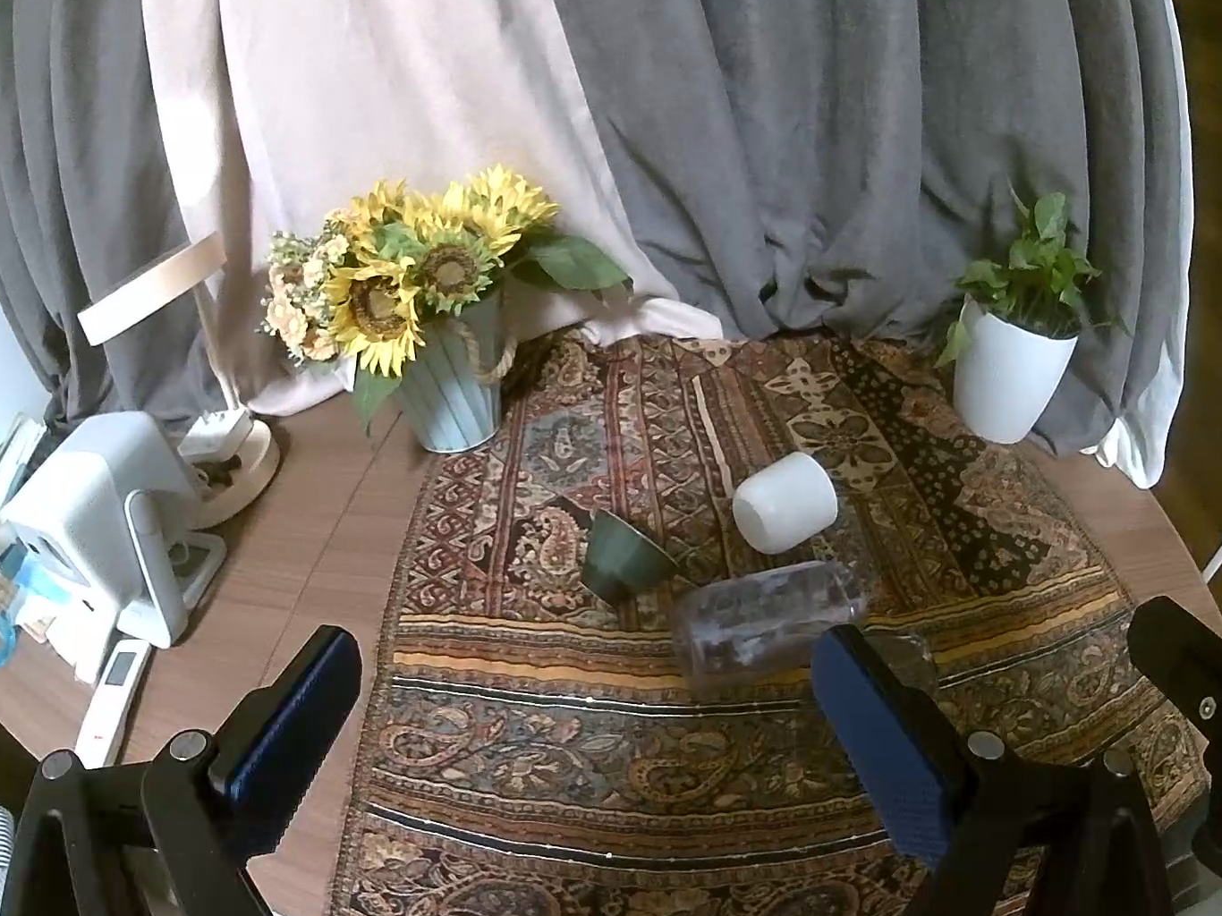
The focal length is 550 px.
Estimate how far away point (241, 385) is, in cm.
65.9
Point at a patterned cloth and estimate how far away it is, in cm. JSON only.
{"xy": [592, 804], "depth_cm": 28.9}
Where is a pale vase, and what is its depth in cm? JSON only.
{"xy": [449, 385], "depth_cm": 50.5}
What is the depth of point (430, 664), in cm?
37.6
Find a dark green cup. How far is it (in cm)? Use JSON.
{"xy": [623, 557], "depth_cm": 37.4}
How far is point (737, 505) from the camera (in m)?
0.420
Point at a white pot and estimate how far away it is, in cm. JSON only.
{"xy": [1008, 376], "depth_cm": 43.3}
